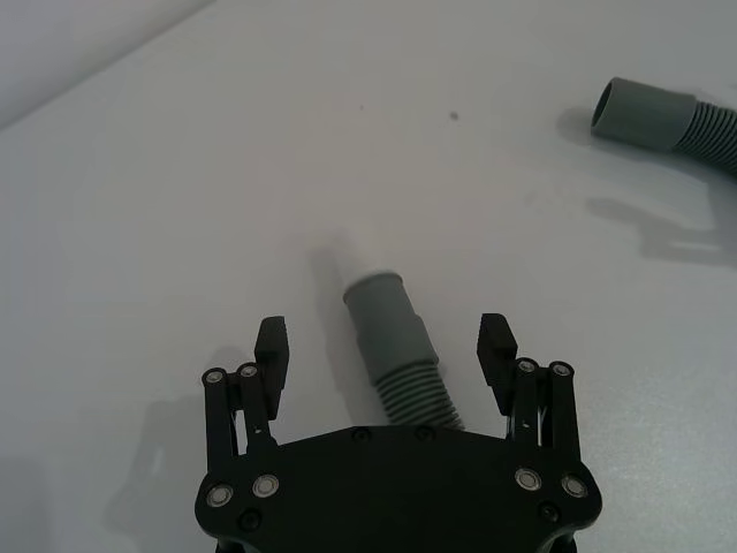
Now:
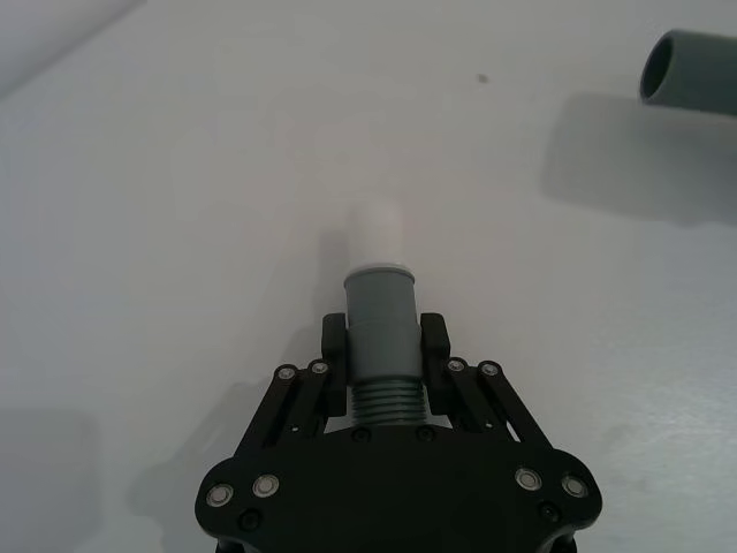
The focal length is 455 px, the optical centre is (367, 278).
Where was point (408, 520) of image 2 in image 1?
on the gripper
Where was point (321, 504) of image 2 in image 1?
on the gripper
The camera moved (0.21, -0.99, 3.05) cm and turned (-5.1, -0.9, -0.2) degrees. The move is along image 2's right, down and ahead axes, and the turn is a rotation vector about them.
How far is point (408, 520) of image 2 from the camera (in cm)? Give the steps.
Match in image 1: it moves with the camera, so can't triangulate
Depth by eye ≈ 8.8 cm
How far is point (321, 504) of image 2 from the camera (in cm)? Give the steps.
Match in image 1: it moves with the camera, so can't triangulate
Depth by eye ≈ 9.1 cm
